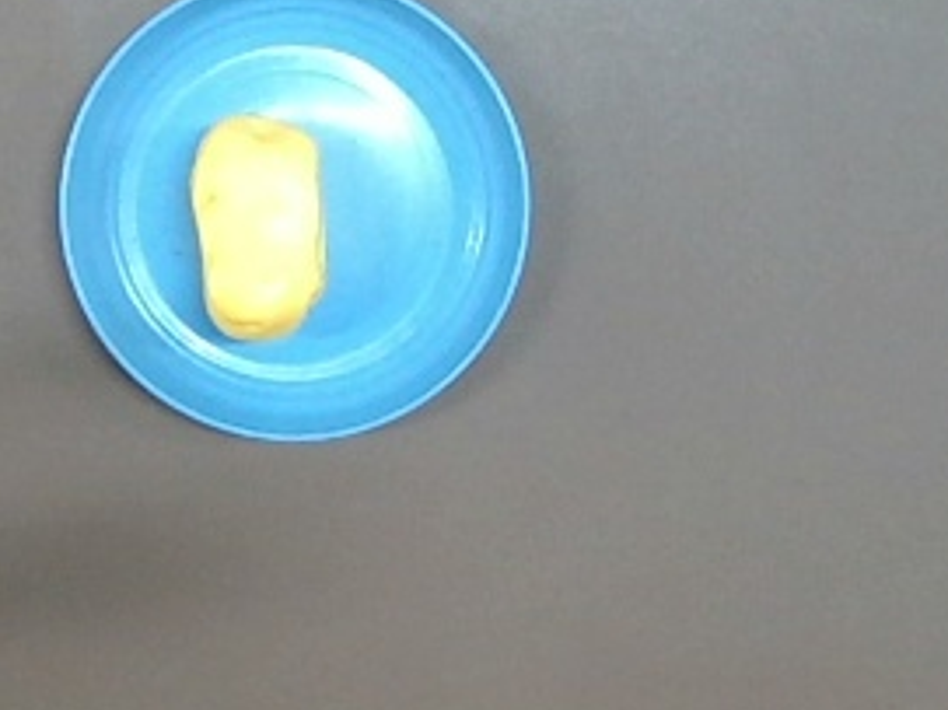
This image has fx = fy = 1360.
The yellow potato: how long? Around 9.1 centimeters.
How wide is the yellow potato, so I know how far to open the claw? Around 5.1 centimeters.
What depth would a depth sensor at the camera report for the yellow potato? Around 54.1 centimeters.
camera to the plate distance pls Around 57.7 centimeters.
